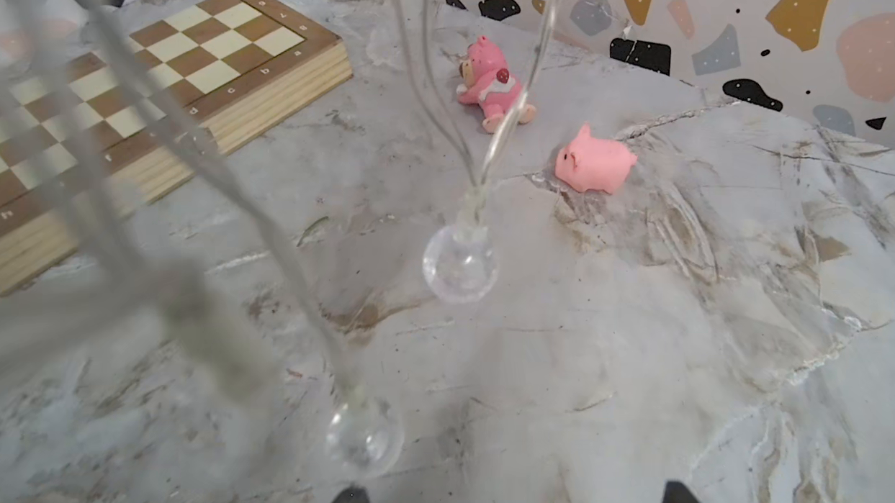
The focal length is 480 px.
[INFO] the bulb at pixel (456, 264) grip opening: 4.0 cm
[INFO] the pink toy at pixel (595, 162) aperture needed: 4.0 cm
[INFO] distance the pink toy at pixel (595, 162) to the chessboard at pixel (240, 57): 25.2 cm
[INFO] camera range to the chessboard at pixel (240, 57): 33.3 cm
